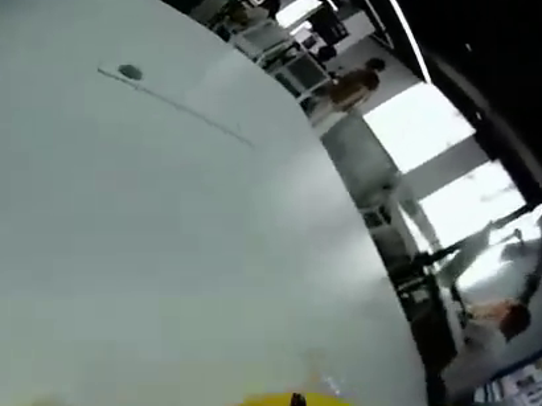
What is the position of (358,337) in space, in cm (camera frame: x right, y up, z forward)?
(13.3, -20.2, 37.4)

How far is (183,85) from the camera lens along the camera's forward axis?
1.351 feet

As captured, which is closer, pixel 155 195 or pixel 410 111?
pixel 155 195

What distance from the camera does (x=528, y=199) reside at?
296.3 cm

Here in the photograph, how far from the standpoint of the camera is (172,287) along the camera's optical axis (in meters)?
0.20

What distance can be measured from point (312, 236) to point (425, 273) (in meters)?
0.48

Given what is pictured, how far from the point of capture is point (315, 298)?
0.35 m

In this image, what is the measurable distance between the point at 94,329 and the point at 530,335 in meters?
4.57

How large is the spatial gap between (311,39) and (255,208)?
339.7 cm

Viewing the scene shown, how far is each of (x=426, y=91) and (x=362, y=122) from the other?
4383 millimetres

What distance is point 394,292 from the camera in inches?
25.58

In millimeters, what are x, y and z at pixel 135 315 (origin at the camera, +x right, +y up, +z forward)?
(-95, -71, 164)

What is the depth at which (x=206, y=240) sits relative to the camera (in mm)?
263

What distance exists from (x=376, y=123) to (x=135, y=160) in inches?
210.16

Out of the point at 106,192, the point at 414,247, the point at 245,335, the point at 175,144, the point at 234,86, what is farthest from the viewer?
the point at 414,247

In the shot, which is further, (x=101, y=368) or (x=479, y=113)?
(x=479, y=113)

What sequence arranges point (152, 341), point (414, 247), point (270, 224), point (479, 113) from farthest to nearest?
1. point (479, 113)
2. point (414, 247)
3. point (270, 224)
4. point (152, 341)

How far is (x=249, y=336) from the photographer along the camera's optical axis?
22.7 cm

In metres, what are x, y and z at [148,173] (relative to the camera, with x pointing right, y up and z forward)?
(-0.118, 0.032, 0.253)

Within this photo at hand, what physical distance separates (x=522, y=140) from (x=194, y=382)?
14.234 ft

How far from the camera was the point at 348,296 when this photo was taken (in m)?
0.42

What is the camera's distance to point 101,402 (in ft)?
0.35
